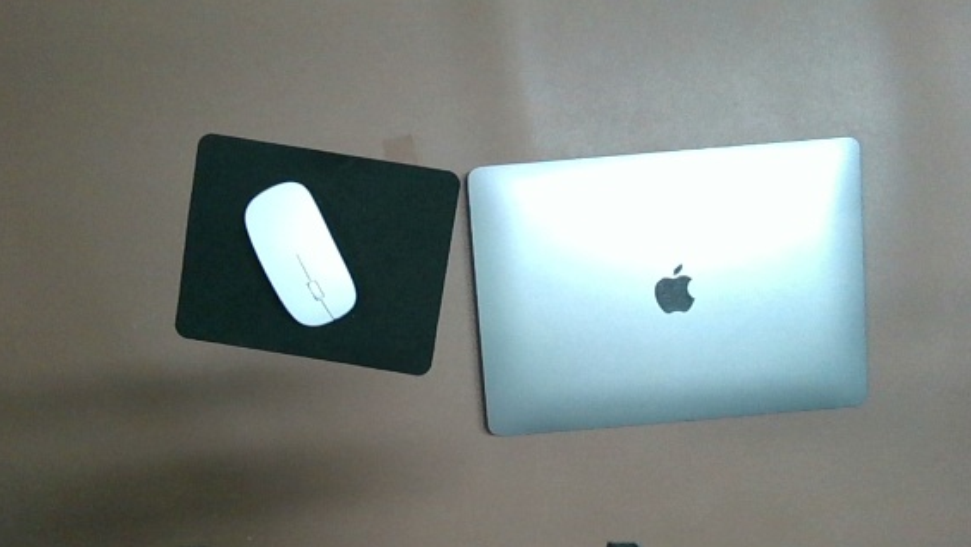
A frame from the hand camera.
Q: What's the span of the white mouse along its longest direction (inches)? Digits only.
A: 4.3
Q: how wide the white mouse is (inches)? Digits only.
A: 2.3
